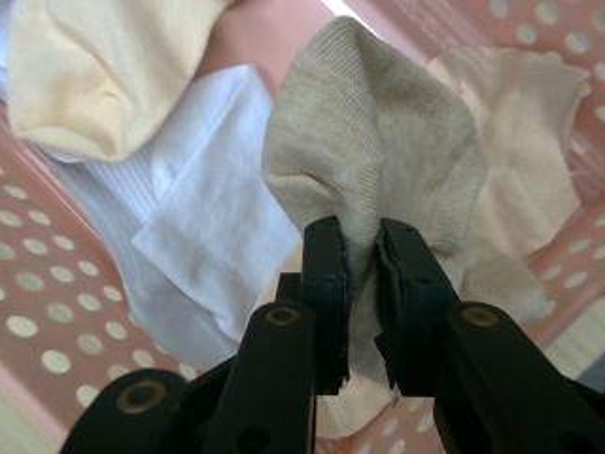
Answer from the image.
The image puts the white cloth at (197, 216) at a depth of 165 millimeters.
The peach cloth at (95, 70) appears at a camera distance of 166 millimeters.
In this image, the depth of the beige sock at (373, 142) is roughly 104 millimeters.
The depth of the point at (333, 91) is 104 millimeters.
